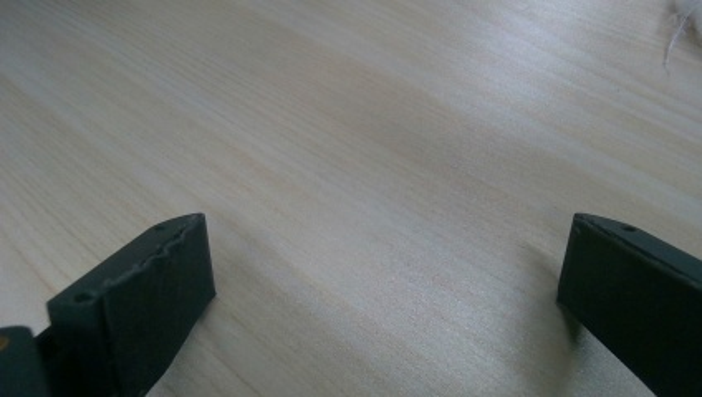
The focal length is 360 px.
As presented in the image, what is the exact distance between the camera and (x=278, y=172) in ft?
0.377

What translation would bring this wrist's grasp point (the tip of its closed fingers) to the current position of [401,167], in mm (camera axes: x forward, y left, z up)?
(3, -8, 16)

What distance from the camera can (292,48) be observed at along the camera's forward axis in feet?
0.457

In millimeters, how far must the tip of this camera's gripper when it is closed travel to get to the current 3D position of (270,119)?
51

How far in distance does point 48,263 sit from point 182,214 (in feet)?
0.129

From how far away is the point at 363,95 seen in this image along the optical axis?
129mm

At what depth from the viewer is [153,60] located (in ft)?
0.450

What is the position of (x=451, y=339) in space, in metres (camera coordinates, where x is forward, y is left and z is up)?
(0.093, -0.026, -0.037)

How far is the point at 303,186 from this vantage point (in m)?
0.113

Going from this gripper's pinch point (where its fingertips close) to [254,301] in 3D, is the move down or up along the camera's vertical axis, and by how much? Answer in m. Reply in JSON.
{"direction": "down", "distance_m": 0.022}

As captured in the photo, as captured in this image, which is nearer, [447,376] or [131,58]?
[447,376]

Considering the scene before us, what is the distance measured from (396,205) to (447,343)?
41 mm

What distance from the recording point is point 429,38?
5.56 inches

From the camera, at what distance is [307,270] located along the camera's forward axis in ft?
0.332

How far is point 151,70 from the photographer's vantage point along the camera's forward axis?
0.442ft

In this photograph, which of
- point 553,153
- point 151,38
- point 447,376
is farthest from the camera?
point 151,38

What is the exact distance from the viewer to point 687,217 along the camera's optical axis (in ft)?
0.352

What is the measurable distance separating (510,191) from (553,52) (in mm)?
66

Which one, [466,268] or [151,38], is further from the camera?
[151,38]

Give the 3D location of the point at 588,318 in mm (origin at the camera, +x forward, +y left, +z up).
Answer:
(75, -50, -25)

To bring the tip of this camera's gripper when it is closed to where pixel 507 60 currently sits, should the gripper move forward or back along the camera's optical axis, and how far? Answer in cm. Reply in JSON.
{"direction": "forward", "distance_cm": 2.4}

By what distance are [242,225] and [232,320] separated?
0.027 metres

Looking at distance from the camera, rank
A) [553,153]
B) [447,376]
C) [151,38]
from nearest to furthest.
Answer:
[447,376] < [553,153] < [151,38]

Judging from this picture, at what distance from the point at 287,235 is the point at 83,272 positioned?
0.058 meters

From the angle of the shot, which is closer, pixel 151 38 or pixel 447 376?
pixel 447 376

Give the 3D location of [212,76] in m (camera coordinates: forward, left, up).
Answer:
(0.133, 0.051, 0.045)
